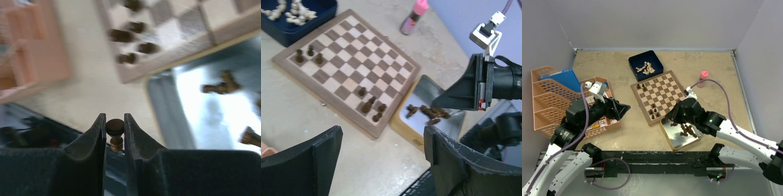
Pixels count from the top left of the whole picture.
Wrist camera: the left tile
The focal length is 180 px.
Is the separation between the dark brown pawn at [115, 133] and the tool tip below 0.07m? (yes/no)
yes

